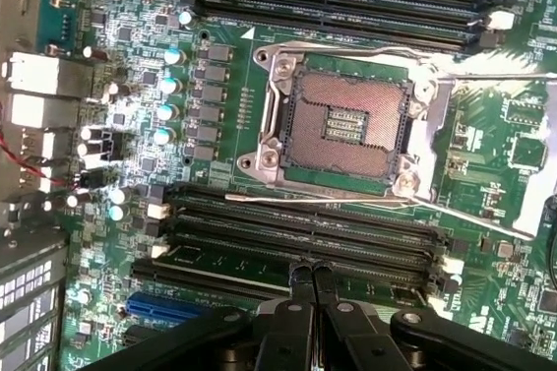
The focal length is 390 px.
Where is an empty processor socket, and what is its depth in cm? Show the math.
Pixel: (348, 126)
Endpoints: (289, 117), (403, 132)
Span in pixels = √((403 − 289)² + (132 − 117)²) = 115 px
Physical span ≈ 5.8 cm
Distance = focal length × physical span / span in pixels = 390 × 5.8 / 115 = 19.7 cm
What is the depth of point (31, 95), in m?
0.184
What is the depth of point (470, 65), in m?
0.187
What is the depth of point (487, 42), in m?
0.171
